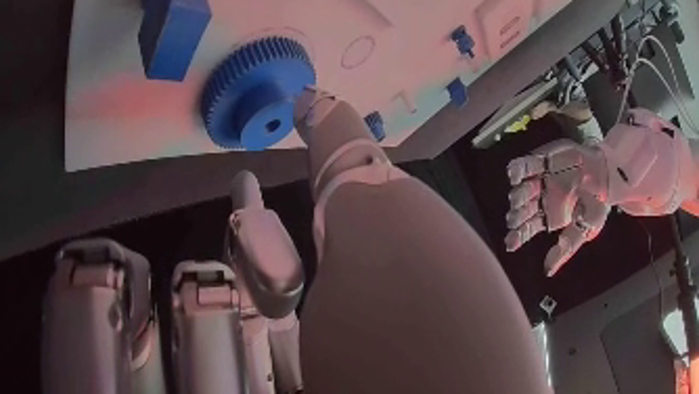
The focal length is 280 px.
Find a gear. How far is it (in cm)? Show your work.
Position in the image: (256, 91)
Opposite edges: (227, 147), (281, 39)
Span in pixels = sqrt((281 - 227)^2 + (147 - 39)^2) = 121 px
True span ≈ 5.3 cm
Distance = focal length * true span / span in pixels = 280 * 5.3 / 121 = 12.3 cm
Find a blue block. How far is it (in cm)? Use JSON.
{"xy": [172, 15], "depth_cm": 5.7}
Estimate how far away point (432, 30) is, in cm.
17.6
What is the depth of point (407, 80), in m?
0.232
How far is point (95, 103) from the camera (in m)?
0.087
